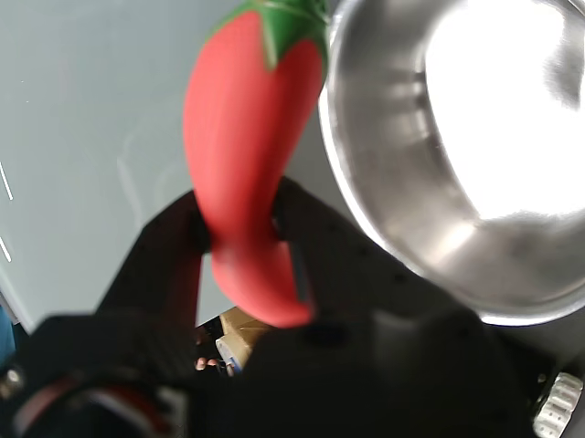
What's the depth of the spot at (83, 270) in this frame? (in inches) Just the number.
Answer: 17.3
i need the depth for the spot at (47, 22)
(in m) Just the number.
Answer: 0.314
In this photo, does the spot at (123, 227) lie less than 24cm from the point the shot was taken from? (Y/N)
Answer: N
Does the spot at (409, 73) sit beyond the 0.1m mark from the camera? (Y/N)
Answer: Y
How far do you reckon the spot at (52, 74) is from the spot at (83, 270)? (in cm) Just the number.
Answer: 24.4
